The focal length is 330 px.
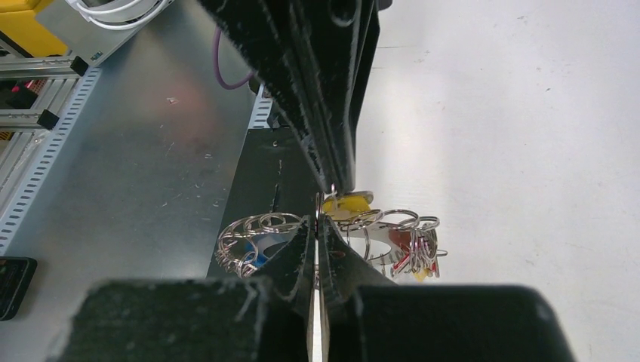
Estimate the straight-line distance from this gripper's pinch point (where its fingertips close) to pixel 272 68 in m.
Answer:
0.073

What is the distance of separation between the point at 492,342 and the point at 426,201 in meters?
0.367

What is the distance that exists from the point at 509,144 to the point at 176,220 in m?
0.435

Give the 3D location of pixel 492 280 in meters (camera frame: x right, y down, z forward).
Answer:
(0.176, 0.099, 0.331)

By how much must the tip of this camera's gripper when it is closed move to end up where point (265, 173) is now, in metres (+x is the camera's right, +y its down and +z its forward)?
(-0.073, -0.032, 0.291)

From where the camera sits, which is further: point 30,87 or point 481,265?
point 30,87

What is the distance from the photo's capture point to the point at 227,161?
46.1cm

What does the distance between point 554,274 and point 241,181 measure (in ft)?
1.222

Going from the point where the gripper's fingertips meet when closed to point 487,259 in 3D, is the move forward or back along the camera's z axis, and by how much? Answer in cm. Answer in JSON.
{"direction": "forward", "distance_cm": 19.1}

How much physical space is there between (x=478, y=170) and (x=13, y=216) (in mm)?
674

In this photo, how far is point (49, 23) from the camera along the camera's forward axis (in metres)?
0.682

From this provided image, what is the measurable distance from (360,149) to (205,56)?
33.9cm

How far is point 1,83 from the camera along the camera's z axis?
0.644m

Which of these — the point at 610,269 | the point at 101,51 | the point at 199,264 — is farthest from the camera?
the point at 101,51

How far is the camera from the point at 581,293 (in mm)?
311

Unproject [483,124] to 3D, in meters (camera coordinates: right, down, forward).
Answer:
(0.205, -0.074, 0.408)

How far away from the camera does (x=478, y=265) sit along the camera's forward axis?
33.9 cm

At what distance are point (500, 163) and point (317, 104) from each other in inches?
13.56

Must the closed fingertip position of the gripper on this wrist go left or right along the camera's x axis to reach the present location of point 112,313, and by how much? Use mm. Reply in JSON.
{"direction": "left", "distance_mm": 19}

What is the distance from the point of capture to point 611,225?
1.085 ft

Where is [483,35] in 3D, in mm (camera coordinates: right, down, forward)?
(236, -215, 469)

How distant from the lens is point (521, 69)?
1.418ft

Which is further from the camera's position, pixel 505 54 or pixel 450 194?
pixel 505 54

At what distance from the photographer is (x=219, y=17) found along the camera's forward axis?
93 mm

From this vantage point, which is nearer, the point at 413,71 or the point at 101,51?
the point at 413,71

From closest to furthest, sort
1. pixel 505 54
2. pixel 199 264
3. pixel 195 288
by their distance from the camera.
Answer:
pixel 195 288 → pixel 199 264 → pixel 505 54

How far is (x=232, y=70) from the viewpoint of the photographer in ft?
1.768
